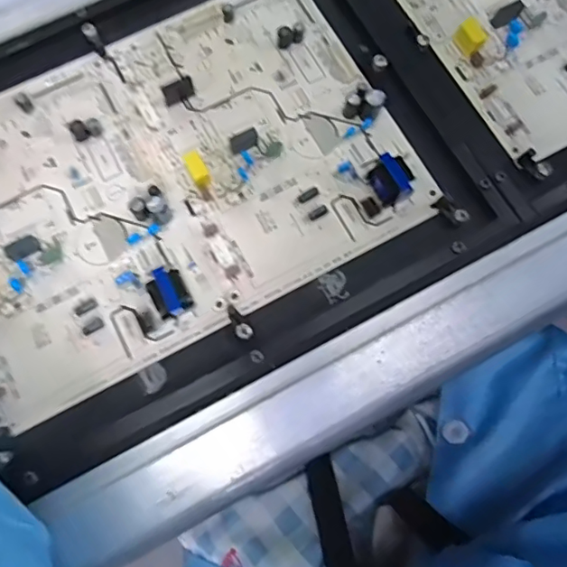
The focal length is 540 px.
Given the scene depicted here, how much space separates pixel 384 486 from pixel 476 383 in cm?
11.8

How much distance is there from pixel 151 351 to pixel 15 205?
12.4 cm

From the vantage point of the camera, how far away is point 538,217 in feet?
1.057

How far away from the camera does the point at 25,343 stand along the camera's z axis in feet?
0.994

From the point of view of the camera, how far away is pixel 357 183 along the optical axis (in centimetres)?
32.7

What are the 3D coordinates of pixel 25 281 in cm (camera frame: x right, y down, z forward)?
(-15.1, -0.2, 30.9)

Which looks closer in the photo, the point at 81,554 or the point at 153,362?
the point at 81,554

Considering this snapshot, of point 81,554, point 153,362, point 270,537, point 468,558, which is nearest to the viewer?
point 81,554

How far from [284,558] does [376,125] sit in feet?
1.106

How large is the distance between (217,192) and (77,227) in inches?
3.43

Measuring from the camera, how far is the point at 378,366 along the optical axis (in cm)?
30.1

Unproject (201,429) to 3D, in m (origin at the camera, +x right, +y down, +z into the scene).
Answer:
(-0.044, 0.076, 0.293)

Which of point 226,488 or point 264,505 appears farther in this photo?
point 264,505

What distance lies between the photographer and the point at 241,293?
0.315 meters

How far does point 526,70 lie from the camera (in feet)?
1.148

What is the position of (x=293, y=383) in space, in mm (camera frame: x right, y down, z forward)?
(5, 53, 300)

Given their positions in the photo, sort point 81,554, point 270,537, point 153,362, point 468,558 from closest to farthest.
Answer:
1. point 81,554
2. point 153,362
3. point 468,558
4. point 270,537

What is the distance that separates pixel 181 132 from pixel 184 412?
16.9 cm

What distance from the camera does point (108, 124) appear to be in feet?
1.087

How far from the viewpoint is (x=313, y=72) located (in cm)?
34.5

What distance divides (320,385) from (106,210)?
163mm

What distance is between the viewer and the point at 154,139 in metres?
0.331

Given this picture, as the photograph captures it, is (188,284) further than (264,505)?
No
